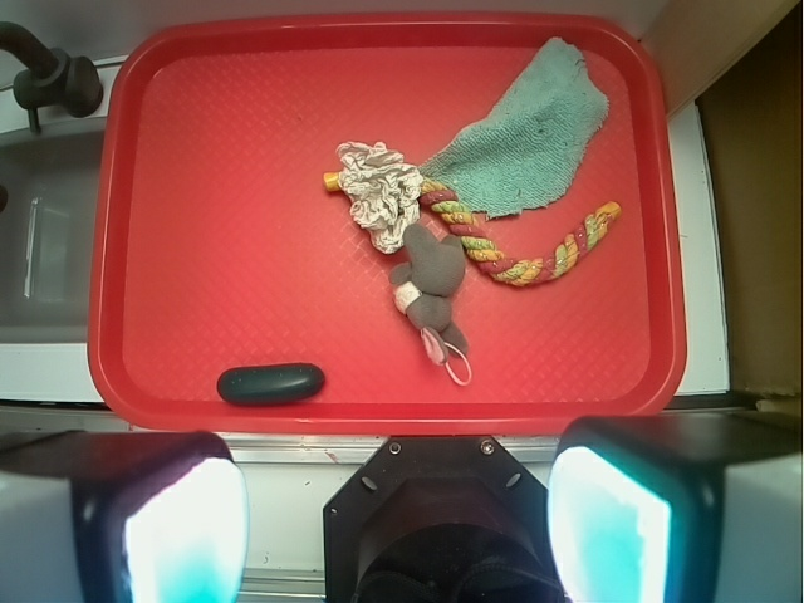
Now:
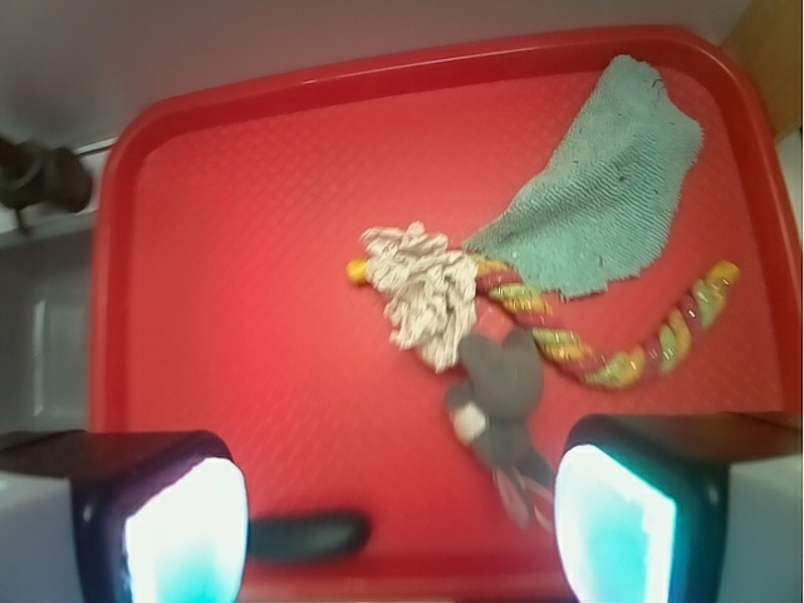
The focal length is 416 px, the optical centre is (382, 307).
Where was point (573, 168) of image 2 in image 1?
[504, 118]
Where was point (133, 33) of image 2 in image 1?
out of view
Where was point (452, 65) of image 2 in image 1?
[422, 28]
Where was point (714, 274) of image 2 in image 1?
[601, 210]
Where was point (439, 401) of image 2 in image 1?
[386, 282]
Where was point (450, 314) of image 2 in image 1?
[400, 215]
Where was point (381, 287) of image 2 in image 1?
[349, 190]
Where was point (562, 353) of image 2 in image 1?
[481, 255]
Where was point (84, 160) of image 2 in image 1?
[97, 71]
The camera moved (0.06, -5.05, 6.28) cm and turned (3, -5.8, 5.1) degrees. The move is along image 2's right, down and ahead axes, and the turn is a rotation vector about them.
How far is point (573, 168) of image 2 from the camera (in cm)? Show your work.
Match in image 1: (504, 118)
Lens distortion: small
Without the rotation = (504, 118) rotated by (-3, 5.8, -5.1) degrees = (531, 126)
Shift in x = 531 - 573 = -42 px
Pixels from centre = 531 - 382 = 149 px
Depth = (focal length * move right - pixels from centre * move ahead) / shift = (416 * 0.06 - 149 * 6.28) / (-42) = (24.96 - 935.72) / (-42) = -910.76 / (-42) = 21.7 cm
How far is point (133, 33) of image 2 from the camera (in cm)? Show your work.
Match in image 1: out of view, so can't triangulate
Depth: about 22.0 cm
